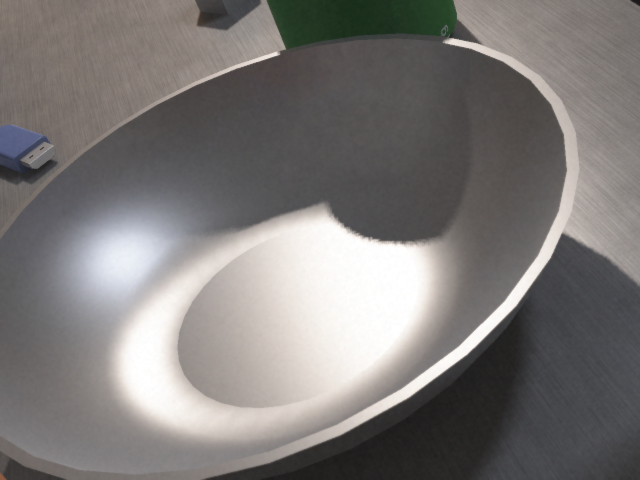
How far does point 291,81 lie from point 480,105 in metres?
0.075

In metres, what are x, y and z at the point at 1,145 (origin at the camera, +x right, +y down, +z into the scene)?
(-0.145, -0.043, 0.438)

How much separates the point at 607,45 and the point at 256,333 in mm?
171

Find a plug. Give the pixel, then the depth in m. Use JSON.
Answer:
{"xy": [23, 148], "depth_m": 0.428}

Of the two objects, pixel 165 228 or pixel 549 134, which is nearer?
pixel 549 134

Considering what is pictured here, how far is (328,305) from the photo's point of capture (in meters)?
0.288

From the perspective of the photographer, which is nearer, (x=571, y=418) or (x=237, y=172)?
(x=571, y=418)

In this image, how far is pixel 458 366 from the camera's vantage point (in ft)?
0.673

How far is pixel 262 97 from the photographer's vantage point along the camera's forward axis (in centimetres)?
34.1

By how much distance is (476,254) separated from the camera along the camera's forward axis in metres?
0.276

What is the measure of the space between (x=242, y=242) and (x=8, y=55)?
0.290 m

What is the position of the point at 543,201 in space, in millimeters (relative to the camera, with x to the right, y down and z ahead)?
(58, -10, 252)

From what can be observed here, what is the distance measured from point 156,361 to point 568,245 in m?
0.128

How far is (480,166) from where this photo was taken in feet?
0.957

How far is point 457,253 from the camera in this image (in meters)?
0.284

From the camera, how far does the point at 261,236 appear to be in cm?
32.6

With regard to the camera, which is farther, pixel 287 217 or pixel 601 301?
pixel 287 217

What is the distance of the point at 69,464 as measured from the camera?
0.229 m
